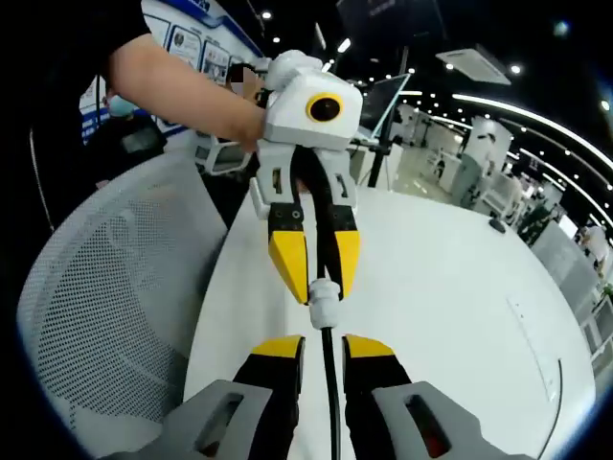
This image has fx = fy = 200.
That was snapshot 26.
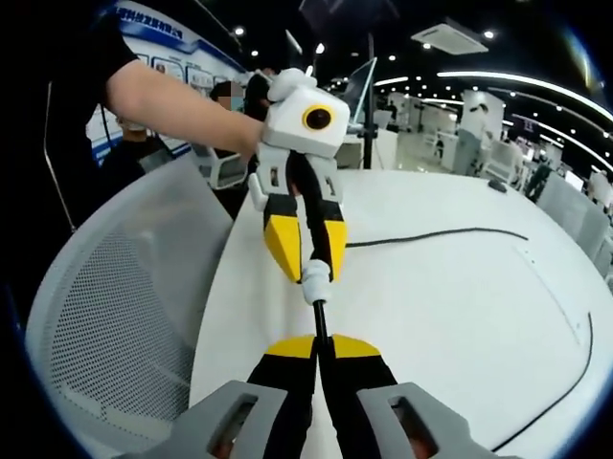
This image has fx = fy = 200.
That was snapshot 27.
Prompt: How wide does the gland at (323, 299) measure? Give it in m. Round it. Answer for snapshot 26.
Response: I'd put it at 0.02 m.

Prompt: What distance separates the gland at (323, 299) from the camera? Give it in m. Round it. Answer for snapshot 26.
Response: Somewhere near 0.12 m.

